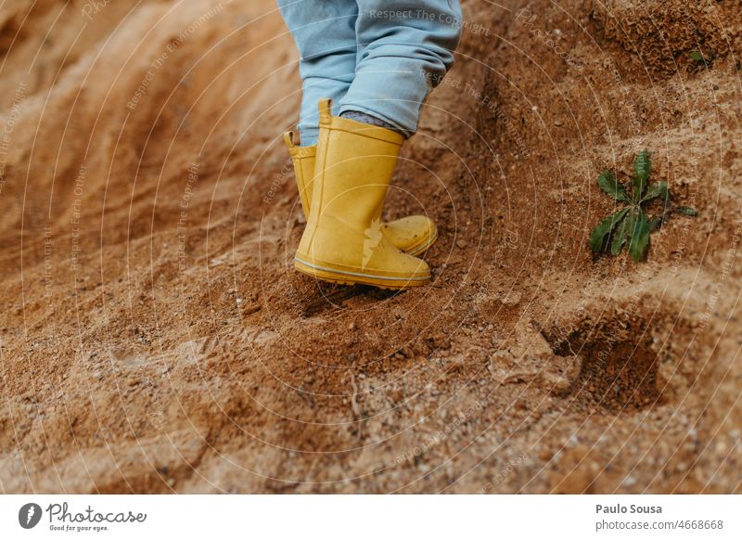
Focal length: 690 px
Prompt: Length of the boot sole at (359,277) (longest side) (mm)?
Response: 168

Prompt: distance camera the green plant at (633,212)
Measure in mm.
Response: 819

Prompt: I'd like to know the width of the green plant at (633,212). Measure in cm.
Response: 12.9

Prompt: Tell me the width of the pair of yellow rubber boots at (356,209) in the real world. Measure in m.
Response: 0.145

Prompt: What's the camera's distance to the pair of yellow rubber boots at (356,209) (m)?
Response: 0.844

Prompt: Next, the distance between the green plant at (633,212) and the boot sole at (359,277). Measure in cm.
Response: 33.7

